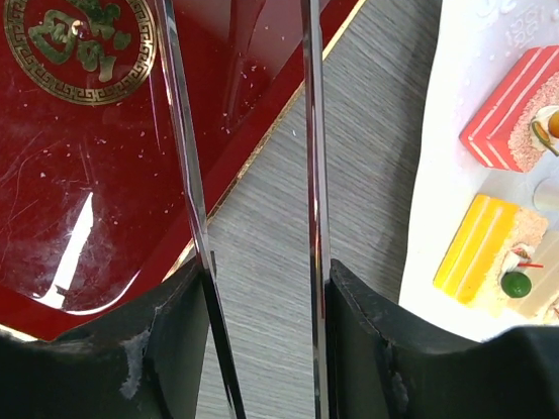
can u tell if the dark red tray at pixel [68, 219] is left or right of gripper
Left

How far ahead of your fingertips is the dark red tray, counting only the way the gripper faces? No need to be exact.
1 in

